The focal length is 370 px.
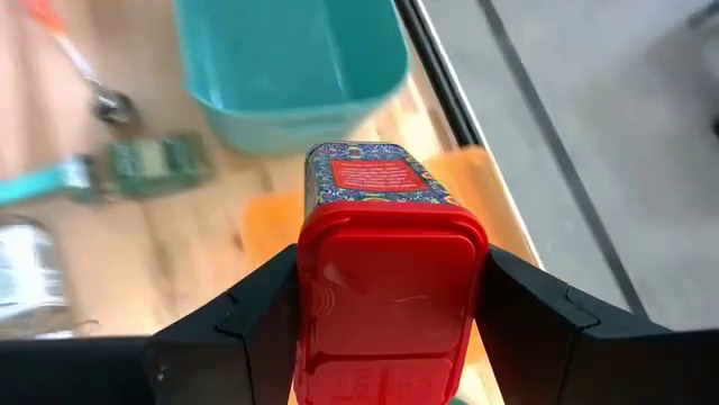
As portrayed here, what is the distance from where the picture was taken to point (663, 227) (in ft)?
5.788

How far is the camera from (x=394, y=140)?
431 mm

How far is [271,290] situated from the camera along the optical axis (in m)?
0.075

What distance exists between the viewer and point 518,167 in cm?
162.8

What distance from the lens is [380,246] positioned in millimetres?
81

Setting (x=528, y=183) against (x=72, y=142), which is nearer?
(x=72, y=142)

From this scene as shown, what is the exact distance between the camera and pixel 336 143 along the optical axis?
0.497 ft

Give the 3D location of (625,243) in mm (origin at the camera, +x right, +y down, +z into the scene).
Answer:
(1228, 196, 1668)

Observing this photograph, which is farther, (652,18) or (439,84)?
(652,18)

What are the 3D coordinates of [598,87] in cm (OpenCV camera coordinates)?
(126.9, -59.9, 191.8)

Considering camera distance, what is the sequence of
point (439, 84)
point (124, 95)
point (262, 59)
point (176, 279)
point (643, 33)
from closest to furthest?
point (176, 279) → point (124, 95) → point (262, 59) → point (439, 84) → point (643, 33)

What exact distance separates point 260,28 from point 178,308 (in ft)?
1.028

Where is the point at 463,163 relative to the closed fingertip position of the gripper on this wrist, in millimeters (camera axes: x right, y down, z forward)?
(100, -57, 274)

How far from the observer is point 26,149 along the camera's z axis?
326 millimetres

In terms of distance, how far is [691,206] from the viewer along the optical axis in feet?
6.081

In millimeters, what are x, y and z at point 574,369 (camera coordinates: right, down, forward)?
(36, 28, 60)

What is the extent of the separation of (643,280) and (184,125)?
1988mm

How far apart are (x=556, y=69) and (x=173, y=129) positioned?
202.4cm

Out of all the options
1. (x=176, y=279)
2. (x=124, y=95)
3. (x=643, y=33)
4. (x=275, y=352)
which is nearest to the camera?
(x=275, y=352)

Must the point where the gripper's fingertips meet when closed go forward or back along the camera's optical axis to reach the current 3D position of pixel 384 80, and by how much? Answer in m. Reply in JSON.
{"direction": "forward", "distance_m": 0.239}

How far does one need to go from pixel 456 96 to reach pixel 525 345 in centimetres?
41.5

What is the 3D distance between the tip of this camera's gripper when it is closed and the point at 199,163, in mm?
264

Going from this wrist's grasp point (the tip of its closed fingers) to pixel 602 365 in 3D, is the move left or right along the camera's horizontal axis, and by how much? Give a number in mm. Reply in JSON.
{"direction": "right", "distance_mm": 26}

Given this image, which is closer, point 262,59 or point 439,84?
point 262,59

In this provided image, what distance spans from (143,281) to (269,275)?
0.297 metres

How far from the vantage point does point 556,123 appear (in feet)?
5.798

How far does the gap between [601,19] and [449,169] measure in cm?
236.6
